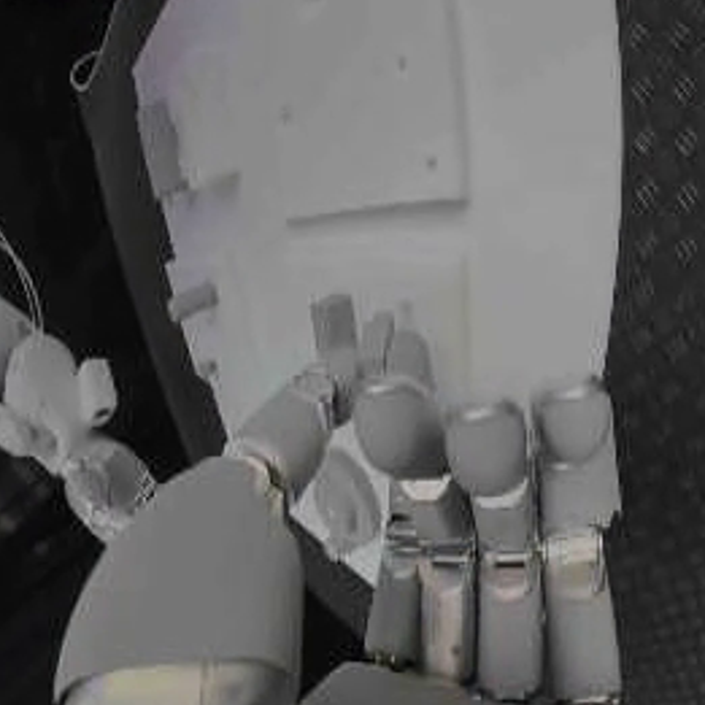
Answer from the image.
- Which has the larger depth value, the spot at (301, 314) or the spot at (592, 133)?
1: the spot at (592, 133)
2: the spot at (301, 314)
- 2
- Find the difference in distance from the camera, the spot at (209, 68) versus the spot at (606, 198).
1: 6 centimetres
2: 19 centimetres
3: 10 centimetres
- 3
- Is the camera more than 7 centimetres away from the spot at (503, 101)?
1: No
2: Yes
- 2
